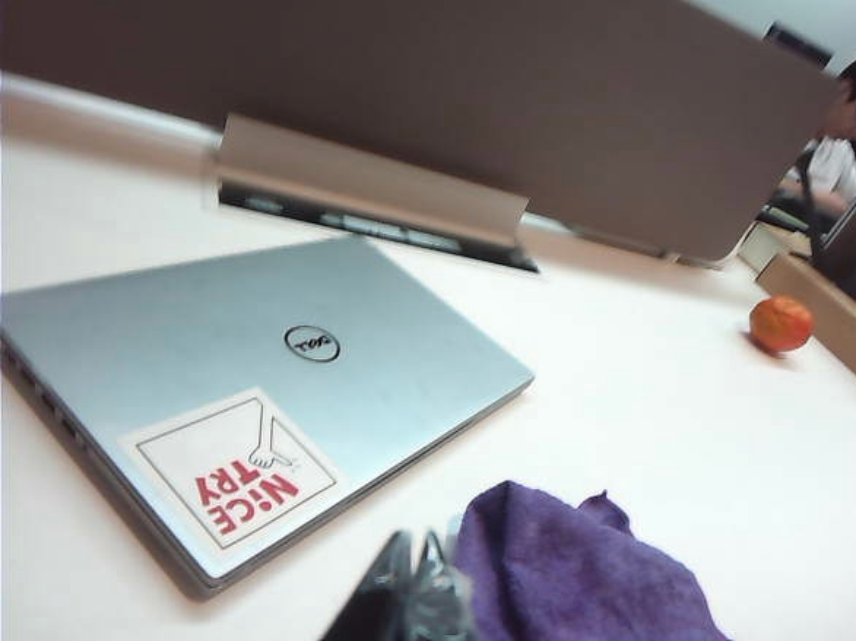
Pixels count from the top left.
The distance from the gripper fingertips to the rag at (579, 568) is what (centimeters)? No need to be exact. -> Around 34 centimeters
